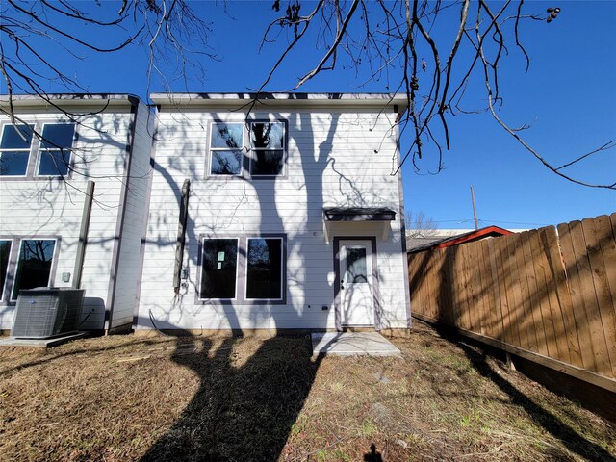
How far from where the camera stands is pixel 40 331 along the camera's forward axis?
5363 mm

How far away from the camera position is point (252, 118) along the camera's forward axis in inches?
277

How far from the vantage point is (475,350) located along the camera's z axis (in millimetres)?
5031

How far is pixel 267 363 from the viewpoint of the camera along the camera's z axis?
4.31 meters

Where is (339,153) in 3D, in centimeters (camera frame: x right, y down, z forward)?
(78, -194, 688)

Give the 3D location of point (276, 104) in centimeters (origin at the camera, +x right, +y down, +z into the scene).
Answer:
(-80, -324, 703)

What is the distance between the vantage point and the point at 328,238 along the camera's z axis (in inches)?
252

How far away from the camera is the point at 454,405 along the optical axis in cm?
321

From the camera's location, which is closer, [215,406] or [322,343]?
[215,406]

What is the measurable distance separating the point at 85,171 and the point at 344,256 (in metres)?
6.83

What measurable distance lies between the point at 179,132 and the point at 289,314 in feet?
17.3

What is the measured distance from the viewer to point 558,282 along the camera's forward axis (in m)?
3.29

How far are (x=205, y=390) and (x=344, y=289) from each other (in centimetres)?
362

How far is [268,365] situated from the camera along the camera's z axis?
167 inches

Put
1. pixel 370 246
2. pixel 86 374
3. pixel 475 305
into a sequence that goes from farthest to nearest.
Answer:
1. pixel 370 246
2. pixel 475 305
3. pixel 86 374

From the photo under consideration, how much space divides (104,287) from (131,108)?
4.61 m

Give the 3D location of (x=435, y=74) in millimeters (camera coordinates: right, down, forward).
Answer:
(960, -1177, 2068)

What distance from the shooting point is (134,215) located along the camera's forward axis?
7301 mm

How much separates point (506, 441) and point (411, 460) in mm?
1016

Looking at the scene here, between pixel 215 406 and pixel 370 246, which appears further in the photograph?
pixel 370 246

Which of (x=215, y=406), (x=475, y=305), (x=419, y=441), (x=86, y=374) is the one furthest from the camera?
(x=475, y=305)

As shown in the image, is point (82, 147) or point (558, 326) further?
point (82, 147)

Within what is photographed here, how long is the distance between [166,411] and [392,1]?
453cm
